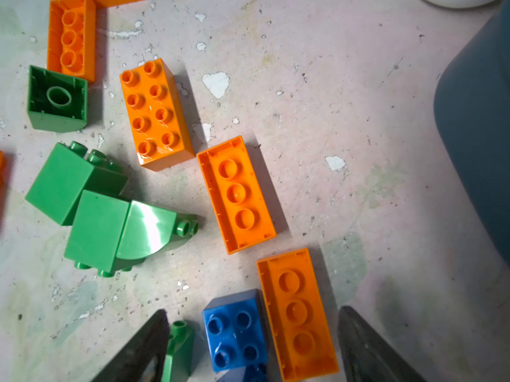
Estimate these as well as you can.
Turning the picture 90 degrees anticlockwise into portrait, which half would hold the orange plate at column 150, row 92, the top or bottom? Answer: bottom
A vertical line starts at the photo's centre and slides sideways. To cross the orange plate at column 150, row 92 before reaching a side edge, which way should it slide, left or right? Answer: left
